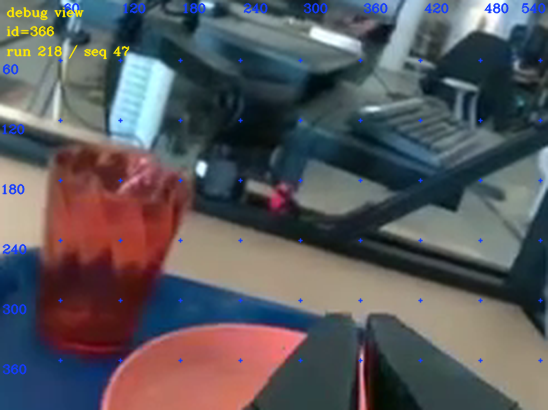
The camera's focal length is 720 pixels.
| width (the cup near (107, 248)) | 8 centimeters |
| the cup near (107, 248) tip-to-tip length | 15 centimeters |
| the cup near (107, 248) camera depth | 49 centimeters |
